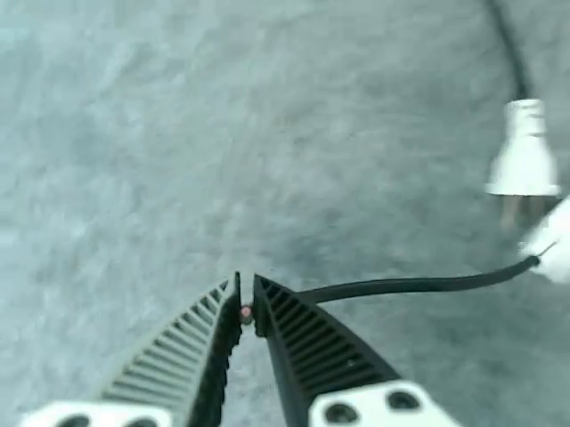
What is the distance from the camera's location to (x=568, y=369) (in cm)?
15.7

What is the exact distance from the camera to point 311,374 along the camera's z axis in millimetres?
85

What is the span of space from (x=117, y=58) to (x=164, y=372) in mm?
124

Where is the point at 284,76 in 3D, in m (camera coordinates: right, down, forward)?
(0.003, -0.053, 0.159)

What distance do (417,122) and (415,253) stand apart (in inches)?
2.07

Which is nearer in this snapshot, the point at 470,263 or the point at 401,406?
the point at 401,406

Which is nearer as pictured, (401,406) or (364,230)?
(401,406)

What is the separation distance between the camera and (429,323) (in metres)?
0.155

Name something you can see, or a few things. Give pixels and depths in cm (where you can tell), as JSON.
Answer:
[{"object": "socket block", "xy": [554, 238], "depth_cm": 15.0}, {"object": "plug", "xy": [525, 164], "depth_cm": 15.2}, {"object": "cable", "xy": [419, 285]}]

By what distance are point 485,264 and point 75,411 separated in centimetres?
15.3

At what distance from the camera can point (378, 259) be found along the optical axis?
16.3 cm

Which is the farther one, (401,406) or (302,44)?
(302,44)

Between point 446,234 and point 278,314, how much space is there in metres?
0.091

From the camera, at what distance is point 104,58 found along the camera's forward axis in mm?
157

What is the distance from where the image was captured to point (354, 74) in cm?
15.9

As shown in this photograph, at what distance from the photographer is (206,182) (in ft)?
0.526

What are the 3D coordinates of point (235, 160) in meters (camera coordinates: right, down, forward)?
(-0.016, -0.020, 0.160)

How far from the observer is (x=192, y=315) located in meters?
0.101
